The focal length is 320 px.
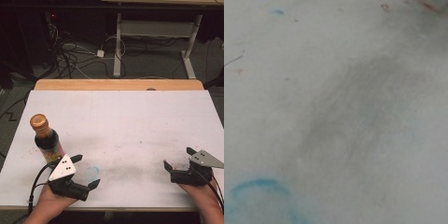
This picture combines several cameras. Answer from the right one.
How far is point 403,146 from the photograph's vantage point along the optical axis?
0.232 metres

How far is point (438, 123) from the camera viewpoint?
0.827 feet

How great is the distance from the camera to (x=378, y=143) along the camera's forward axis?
0.757 feet

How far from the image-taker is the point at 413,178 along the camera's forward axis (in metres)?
0.216

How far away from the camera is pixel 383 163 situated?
220mm

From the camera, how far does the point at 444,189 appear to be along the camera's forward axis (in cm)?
21.4

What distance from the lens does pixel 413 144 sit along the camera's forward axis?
0.234 meters

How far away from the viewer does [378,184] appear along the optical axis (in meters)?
0.210
